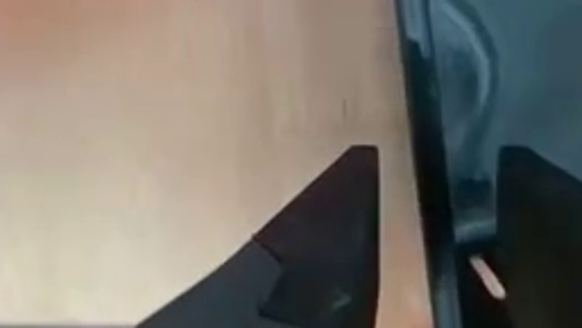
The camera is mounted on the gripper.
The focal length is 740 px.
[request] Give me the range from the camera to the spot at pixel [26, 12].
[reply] 15.0 centimeters
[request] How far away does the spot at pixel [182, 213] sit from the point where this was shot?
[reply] 16.4 centimeters
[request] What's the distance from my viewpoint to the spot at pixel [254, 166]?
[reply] 16.3 centimeters
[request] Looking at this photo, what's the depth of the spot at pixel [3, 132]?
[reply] 15.5 centimeters
